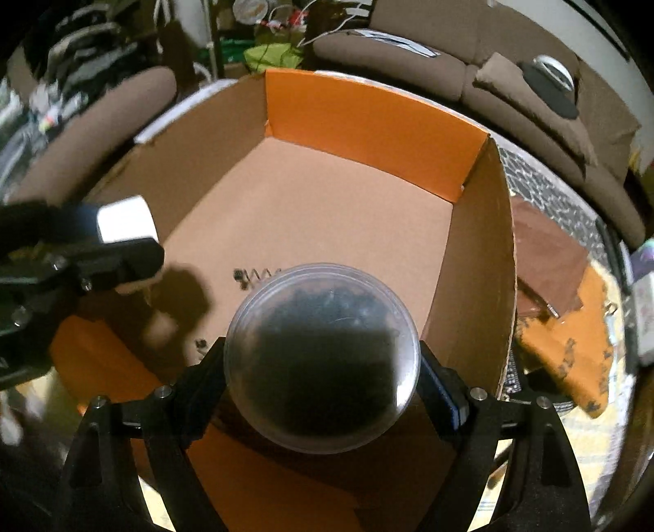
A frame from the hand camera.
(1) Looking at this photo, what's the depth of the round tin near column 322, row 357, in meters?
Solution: Measured from the camera, the round tin near column 322, row 357 is 0.10 m away.
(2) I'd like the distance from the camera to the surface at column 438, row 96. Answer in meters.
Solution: The estimated depth of the surface at column 438, row 96 from the camera is 0.67 m.
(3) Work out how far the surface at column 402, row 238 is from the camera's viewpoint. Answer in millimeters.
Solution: The surface at column 402, row 238 has a depth from the camera of 210 mm.
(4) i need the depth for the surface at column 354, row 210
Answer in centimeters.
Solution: The z-distance from the camera to the surface at column 354, row 210 is 22 cm.
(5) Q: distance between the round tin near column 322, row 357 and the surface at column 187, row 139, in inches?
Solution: The round tin near column 322, row 357 and the surface at column 187, row 139 are 8 in apart.
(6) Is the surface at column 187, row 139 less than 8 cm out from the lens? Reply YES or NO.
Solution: NO
